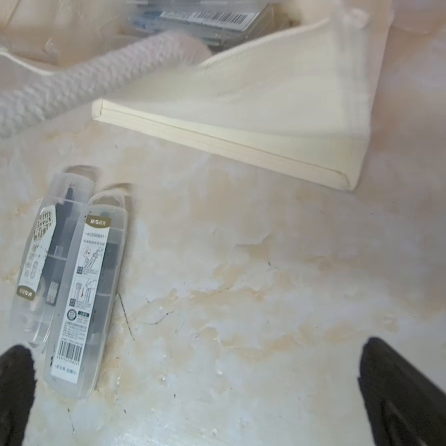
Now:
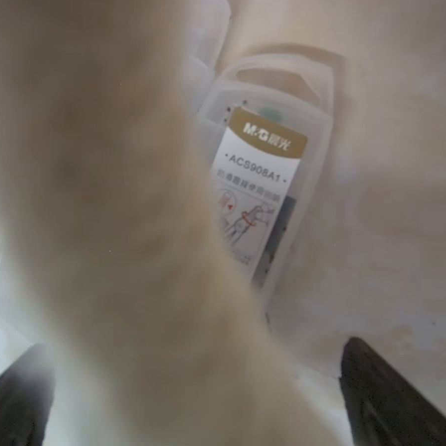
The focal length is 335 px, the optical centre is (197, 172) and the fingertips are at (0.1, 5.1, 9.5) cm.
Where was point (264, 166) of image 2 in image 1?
[97, 233]
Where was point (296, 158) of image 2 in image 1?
[107, 227]
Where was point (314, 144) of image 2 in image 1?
[119, 221]
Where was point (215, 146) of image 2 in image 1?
[82, 232]
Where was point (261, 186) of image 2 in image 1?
[96, 241]
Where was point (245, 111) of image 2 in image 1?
[90, 215]
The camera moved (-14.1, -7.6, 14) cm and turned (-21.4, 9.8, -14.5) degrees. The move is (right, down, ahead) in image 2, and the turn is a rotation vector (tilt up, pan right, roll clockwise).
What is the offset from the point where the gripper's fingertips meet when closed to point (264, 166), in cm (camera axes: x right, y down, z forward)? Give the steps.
Match in image 1: (97, 233)
Lens distortion: small
Corrected for the turn = (97, 233) rotated by (21.4, -9.8, 14.5) degrees = (31, 70)
Disparity in x = 31 - 264 = -233 px
Pixels from centre = 31 - 197 = -166 px
Depth = (focal length * move right - pixels from centre * move ahead) / disparity = (335 * (-14.1) - (-166) * 14) / (-233) = (-4723.5 - (-2324)) / (-233) = -2399.5 / (-233) = 10.3 cm
Right of the camera = (x - centre x) * depth / focal length = (264 - 197) * 10.3 / 335 = 2.1 cm
Down from the camera = (y - centre y) * depth / focal length = (166 - 172) * 10.3 / 335 = -0.2 cm
From the fingertips = (right, down, depth) - fingertips = (2.1, -0.2, 10.3) - (0.1, 5.1, 9.5) = (2.0, -5.3, 0.8) cm
Between the fingers? no
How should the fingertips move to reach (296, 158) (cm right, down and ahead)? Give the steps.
Match in image 1: (107, 227)
Lens distortion: small
Corrected for the turn = (107, 227) rotated by (21.4, -9.8, 14.5) degrees = (44, 66)
Disparity in x = 44 - 296 = -252 px
Pixels from centre = 44 - 197 = -153 px
Depth = (focal length * move right - pixels from centre * move ahead) / disparity = (335 * (-14.1) - (-153) * 14) / (-252) = (-4723.5 - (-2142)) / (-252) = -2581.5 / (-252) = 10.2 cm
Right of the camera = (x - centre x) * depth / focal length = (296 - 197) * 10.2 / 335 = 3.0 cm
Down from the camera = (y - centre y) * depth / focal length = (158 - 172) * 10.2 / 335 = -0.4 cm
From the fingertips = (right, down, depth) - fingertips = (3.0, -0.4, 10.2) - (0.1, 5.1, 9.5) = (2.9, -5.5, 0.7) cm
Between the fingers? no
